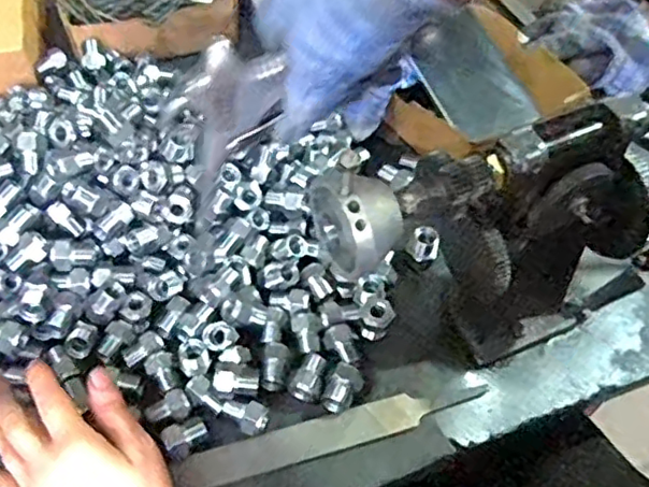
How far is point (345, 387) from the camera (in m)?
0.427
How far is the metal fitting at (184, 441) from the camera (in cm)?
42.2
